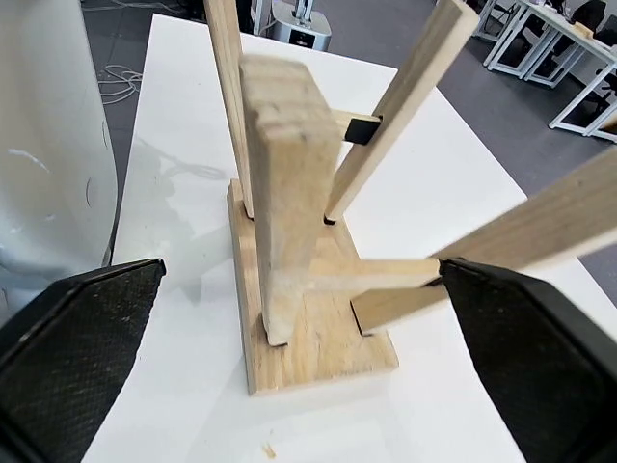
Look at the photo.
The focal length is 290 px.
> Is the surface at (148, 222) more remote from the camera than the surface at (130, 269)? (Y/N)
Y
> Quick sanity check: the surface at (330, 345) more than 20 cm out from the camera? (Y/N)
Y
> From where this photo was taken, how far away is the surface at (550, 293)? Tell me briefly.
The camera is 6.3 cm from the surface at (550, 293).
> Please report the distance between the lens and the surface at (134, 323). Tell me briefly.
The depth is 8.2 cm.
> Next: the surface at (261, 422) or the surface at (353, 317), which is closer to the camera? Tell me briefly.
That's the surface at (261, 422).
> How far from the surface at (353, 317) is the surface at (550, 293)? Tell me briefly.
About 22.7 cm apart.
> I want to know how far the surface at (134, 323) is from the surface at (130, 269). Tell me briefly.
Somewhere around 1.5 cm.
